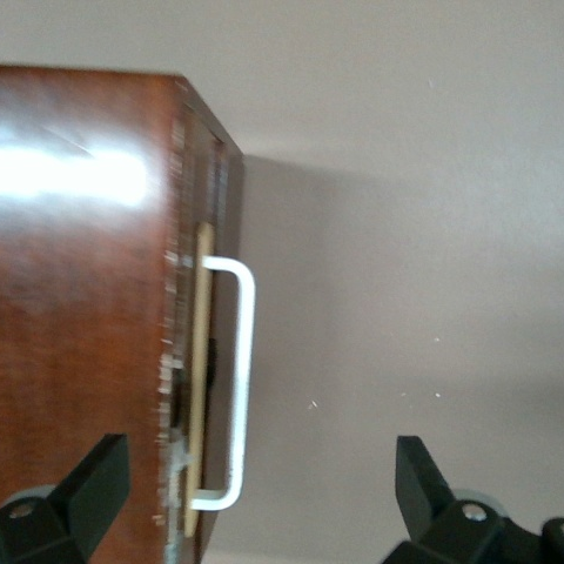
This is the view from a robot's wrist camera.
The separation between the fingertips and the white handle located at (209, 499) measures 15.5 cm.
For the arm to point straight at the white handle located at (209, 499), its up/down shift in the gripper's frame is 8.7 cm down.
